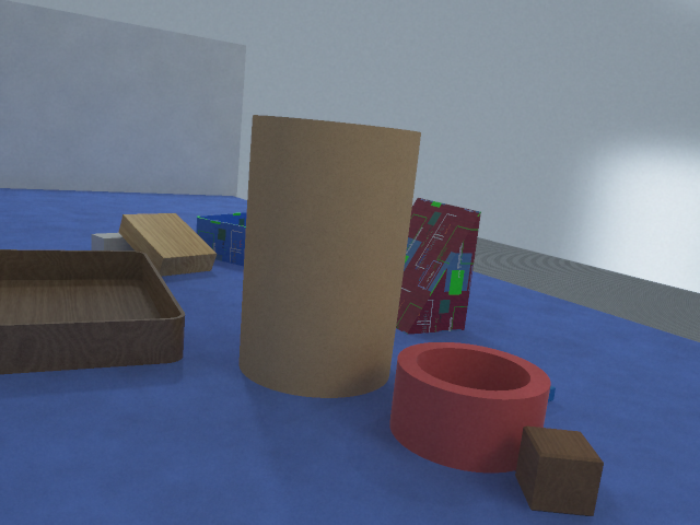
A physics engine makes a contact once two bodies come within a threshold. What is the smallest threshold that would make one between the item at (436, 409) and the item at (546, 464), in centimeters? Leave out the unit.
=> 0.7
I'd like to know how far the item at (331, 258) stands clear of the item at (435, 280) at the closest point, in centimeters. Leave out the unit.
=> 8.1
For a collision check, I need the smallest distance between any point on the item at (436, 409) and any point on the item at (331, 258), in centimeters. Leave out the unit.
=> 3.2
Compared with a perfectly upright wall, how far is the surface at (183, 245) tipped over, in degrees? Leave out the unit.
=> 68
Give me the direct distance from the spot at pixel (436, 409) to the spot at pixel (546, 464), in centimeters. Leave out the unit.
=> 7.1
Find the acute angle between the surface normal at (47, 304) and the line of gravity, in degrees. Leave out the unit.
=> 0
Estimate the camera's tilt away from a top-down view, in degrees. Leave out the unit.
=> 79
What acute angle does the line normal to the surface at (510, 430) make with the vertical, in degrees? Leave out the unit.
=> 90
